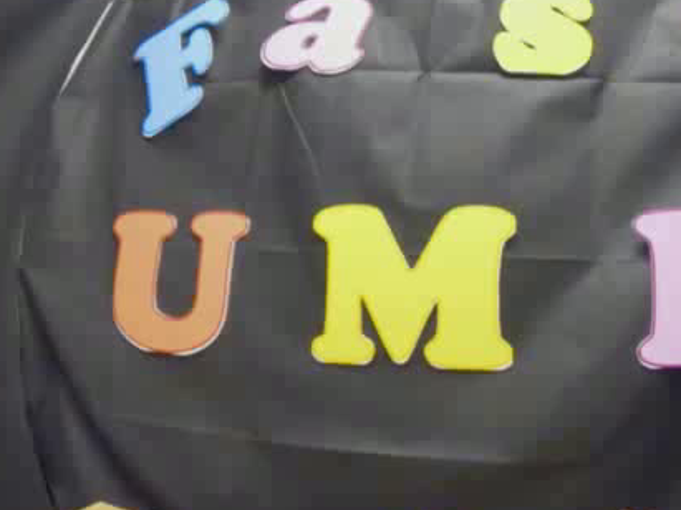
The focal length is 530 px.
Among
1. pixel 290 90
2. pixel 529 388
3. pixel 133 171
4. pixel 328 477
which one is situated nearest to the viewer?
pixel 529 388

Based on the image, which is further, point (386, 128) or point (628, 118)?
point (386, 128)

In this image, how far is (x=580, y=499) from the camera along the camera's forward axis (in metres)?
0.703

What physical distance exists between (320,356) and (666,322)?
56.9 centimetres

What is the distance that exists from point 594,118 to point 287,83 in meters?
0.590

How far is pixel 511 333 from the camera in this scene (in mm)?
793

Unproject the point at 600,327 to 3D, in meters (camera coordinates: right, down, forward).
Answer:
(0.394, 0.128, 0.740)

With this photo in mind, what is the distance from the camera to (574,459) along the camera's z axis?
71.5cm

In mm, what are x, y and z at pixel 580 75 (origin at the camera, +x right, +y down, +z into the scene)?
(397, -381, 838)

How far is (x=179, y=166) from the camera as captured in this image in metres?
1.058

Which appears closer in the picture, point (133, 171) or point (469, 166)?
point (469, 166)

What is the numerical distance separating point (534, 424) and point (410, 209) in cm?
44.6

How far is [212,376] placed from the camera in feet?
3.110

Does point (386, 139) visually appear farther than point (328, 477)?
Yes

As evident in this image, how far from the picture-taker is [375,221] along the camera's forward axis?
2.950 ft

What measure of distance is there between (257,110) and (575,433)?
0.882 m

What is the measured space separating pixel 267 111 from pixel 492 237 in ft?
1.727

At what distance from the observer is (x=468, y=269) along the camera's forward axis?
2.736ft

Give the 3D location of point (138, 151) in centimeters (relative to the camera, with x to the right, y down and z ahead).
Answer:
(-47.9, -25.5, 110.7)

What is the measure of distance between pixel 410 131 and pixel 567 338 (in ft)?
1.587

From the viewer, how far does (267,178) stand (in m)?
0.981

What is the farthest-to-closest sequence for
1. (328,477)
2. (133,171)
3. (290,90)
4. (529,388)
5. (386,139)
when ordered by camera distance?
(133,171)
(290,90)
(386,139)
(328,477)
(529,388)

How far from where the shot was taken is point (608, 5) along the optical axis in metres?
0.845
